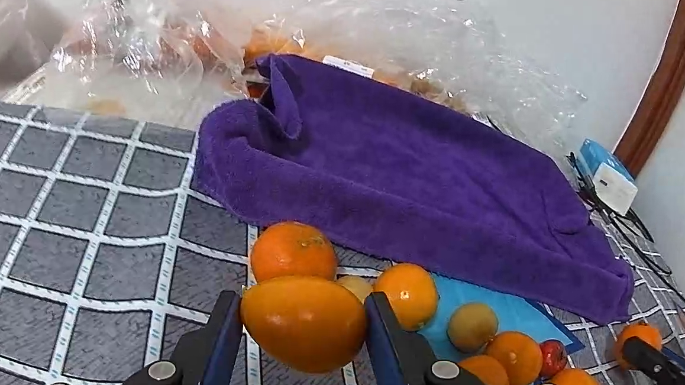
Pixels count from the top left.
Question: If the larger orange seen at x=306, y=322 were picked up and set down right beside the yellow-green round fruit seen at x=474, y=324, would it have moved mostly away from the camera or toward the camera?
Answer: Away from the camera

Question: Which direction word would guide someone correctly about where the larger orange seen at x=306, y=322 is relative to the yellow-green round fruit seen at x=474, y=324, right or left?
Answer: Left

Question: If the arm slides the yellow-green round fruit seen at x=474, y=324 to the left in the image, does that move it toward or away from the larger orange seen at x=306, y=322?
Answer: Toward

